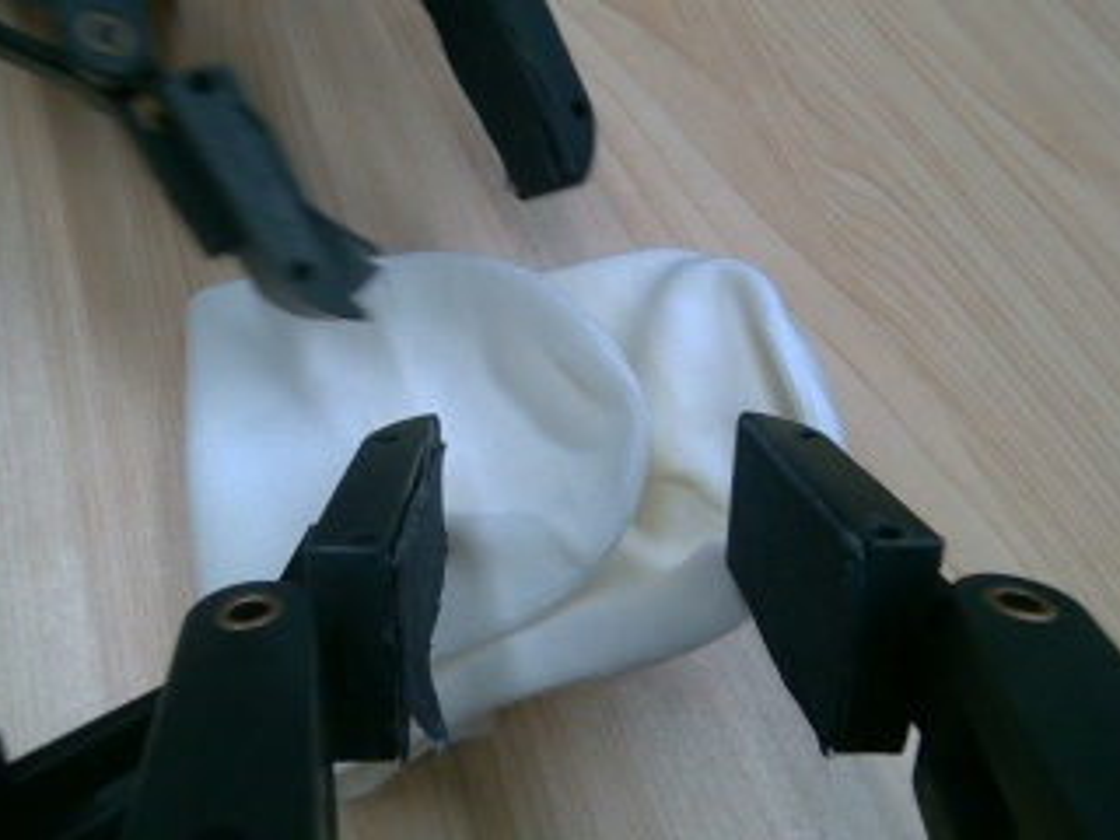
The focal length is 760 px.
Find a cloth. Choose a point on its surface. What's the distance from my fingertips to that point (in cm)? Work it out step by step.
Where the fingertips would meet: at (587, 463), depth ≈ 11.2 cm
Cloth: at (586, 369), depth ≈ 10.1 cm
Forward = object depth - fingertip depth = 10.1 - 11.2 = -1.1 cm
Right of the fingertips ≈ -0.1 cm
Down from the fingertips ≈ -1.3 cm
Distance = sqrt(forward^2 + right^2 + down^2) = sqrt((-1.1)^2 + (-0.1)^2 + (-1.3)^2) = 1.7 cm
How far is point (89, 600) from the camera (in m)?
0.126
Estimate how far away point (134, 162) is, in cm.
16.7
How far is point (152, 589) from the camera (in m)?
0.128
